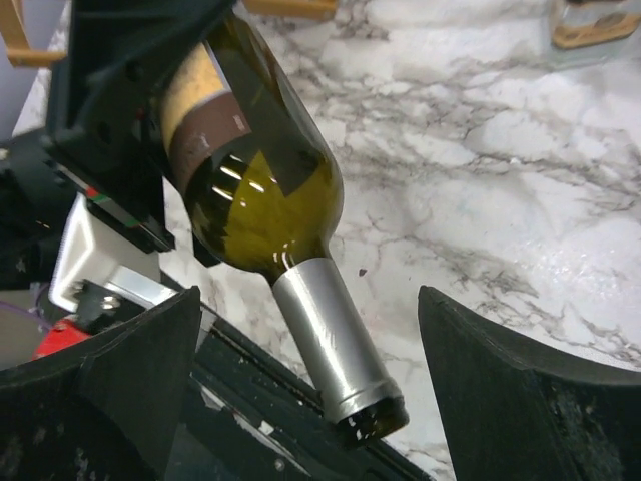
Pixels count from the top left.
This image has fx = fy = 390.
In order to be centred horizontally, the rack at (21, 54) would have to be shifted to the right.
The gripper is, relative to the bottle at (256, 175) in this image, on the right.
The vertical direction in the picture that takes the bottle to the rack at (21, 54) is up.
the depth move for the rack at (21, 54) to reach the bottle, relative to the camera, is closer
